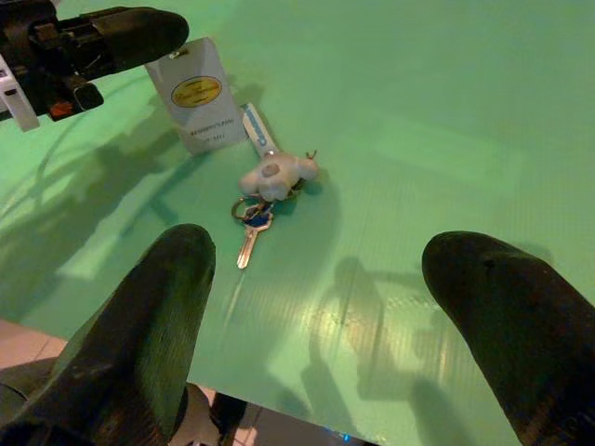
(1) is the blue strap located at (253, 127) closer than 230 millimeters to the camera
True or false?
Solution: False.
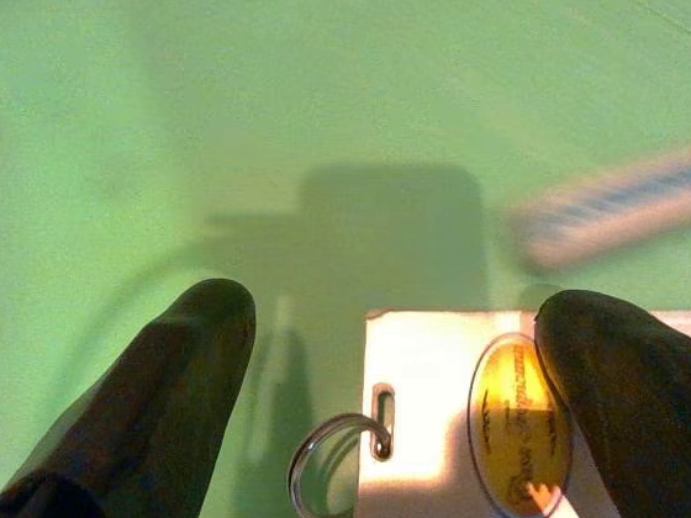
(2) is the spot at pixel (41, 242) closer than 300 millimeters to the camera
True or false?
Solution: True.
